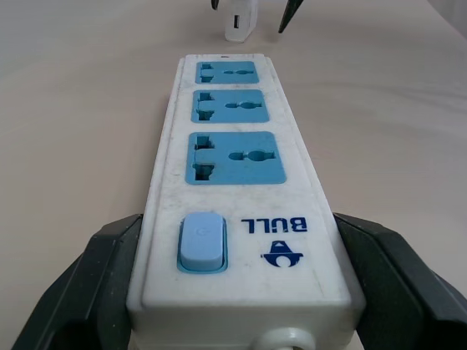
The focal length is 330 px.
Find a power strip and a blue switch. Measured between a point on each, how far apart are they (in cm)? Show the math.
Power strip: pixel (243, 276), depth ~ 8.0 cm
Blue switch: pixel (202, 238), depth ~ 8.5 cm
Gap across the image ~ 1.3 cm
Depth gap = 8.5 - 8.0 = 0.5 cm
Total distance = sqrt(gap across the image**2 + depth gap**2) = sqrt(1.3**2 + 0.5**2) = 1.4 cm
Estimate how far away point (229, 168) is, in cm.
11.3
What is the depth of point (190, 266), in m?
0.081
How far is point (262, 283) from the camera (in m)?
0.078
